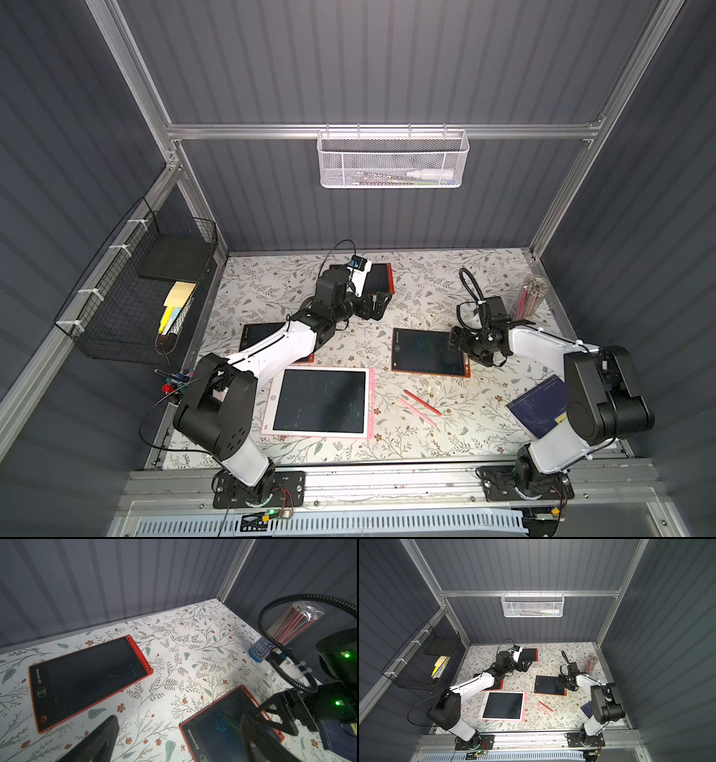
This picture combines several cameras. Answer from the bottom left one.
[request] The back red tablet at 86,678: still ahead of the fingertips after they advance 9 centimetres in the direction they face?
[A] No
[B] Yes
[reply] [B]
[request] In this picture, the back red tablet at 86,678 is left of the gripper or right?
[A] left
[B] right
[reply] [A]
